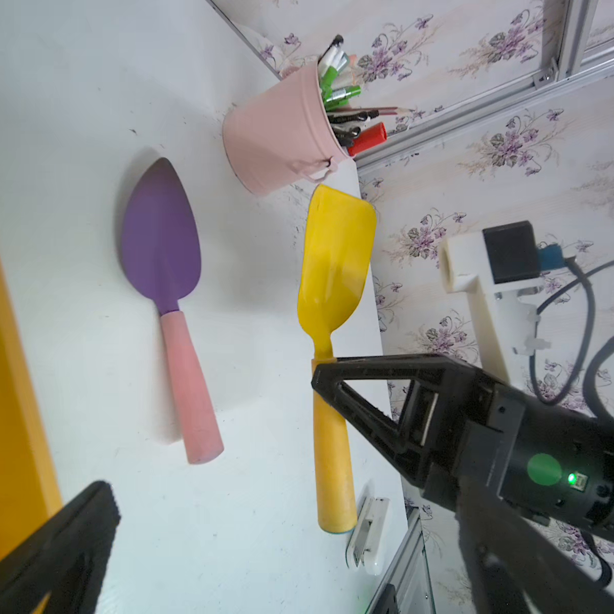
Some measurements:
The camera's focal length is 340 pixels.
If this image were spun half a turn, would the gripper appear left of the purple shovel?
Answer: yes
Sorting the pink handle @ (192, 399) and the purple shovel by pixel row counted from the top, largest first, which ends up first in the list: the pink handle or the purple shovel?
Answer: the pink handle
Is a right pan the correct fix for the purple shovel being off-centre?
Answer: no
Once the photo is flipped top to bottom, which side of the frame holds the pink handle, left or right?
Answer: left
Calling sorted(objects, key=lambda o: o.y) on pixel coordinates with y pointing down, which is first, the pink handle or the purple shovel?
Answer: the purple shovel
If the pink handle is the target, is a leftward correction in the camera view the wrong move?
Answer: no
